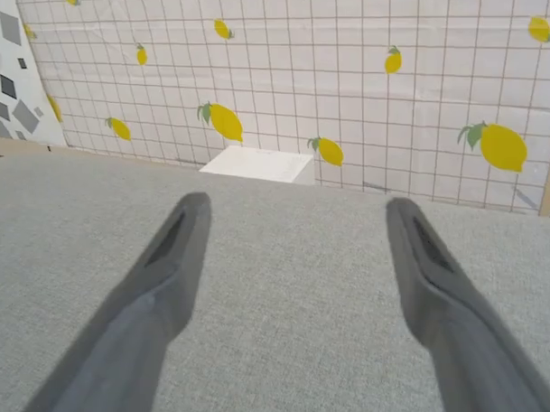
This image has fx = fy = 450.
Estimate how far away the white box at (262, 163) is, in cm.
104.8
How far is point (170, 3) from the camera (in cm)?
98.4
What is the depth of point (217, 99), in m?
1.051
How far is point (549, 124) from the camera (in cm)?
76.2
